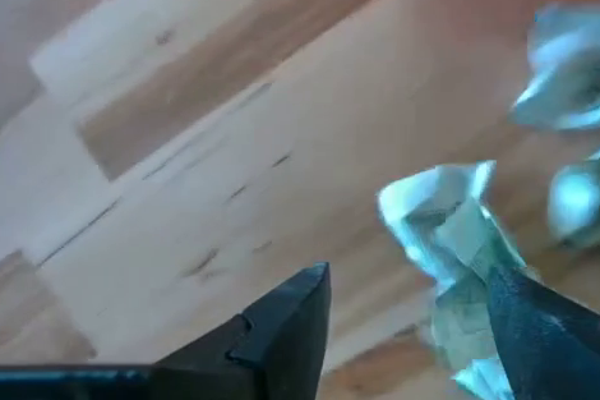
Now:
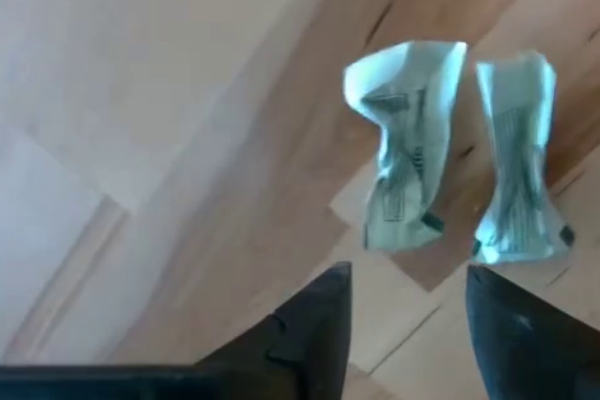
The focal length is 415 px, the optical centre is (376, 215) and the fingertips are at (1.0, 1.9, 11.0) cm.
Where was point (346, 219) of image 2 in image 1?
[42, 79]
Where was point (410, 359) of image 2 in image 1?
[82, 258]
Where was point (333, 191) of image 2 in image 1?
[34, 44]
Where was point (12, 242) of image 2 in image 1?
out of view
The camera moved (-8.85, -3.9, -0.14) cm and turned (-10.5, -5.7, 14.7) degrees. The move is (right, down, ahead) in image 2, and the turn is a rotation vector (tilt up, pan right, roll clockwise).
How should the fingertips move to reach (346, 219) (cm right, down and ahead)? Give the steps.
Same point in image 1: (42, 79)
Lens distortion: small
With the camera's turn undone = (42, 79) rotated by (10.5, 5.7, -14.7) degrees = (57, 90)
Disparity in x = 57 − 346 = -289 px
Pixels from centre = 57 − 376 = -319 px
Depth = (focal length × move right − pixels from centre × move ahead) / disparity = (415 × (-8.85) − (-319) × (-0.14)) / (-289) = (-3672.75 − 44.66) / (-289) = -3717.41 / (-289) = 12.9 cm
Right of the camera = (x − centre x) × depth / focal length = (346 − 376) × 12.9 / 415 = -0.9 cm
Down from the camera = (y − centre y) × depth / focal length = (219 − 215) × 12.9 / 415 = 0.1 cm
Offset = (right, down, depth) − fingertips = (-0.9, 0.1, 12.9) − (1.0, 1.9, 11.0) = (-1.9, -1.8, 1.9) cm
Between the fingers? no
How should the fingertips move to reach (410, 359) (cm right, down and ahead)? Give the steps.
Same point in image 1: (82, 258)
Lens distortion: small
With the camera's turn undone = (82, 258) rotated by (10.5, 5.7, -14.7) degrees = (153, 245)
Disparity in x = 153 − 410 = -257 px
Pixels from centre = 153 − 376 = -223 px
Depth = (focal length × move right − pixels from centre × move ahead) / disparity = (415 × (-8.85) − (-223) × (-0.14)) / (-257) = (-3672.75 − 31.22) / (-257) = -3703.97 / (-257) = 14.4 cm
Right of the camera = (x − centre x) × depth / focal length = (410 − 376) × 14.4 / 415 = 1.2 cm
Down from the camera = (y − centre y) × depth / focal length = (359 − 215) × 14.4 / 415 = 5.0 cm
Offset = (right, down, depth) − fingertips = (1.2, 5.0, 14.4) − (1.0, 1.9, 11.0) = (0.2, 3.1, 3.4) cm
Between the fingers? no
